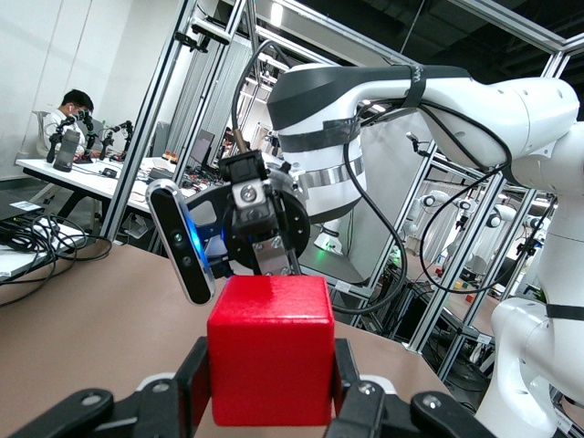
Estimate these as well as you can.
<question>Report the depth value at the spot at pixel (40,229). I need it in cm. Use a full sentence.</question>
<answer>The camera is separated from the spot at pixel (40,229) by 99.8cm.</answer>
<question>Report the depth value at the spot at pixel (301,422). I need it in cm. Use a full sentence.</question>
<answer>The camera is separated from the spot at pixel (301,422) by 14.4cm.</answer>
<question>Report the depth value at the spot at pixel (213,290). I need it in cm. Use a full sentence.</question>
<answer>The camera is separated from the spot at pixel (213,290) by 28.7cm.</answer>
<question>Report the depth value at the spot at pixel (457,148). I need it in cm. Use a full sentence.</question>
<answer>The camera is separated from the spot at pixel (457,148) by 46.4cm.</answer>
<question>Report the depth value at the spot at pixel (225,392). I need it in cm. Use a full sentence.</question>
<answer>The camera is separated from the spot at pixel (225,392) by 14.3cm.</answer>
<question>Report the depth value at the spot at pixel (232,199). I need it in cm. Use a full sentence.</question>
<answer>The camera is separated from the spot at pixel (232,199) by 26.6cm.</answer>
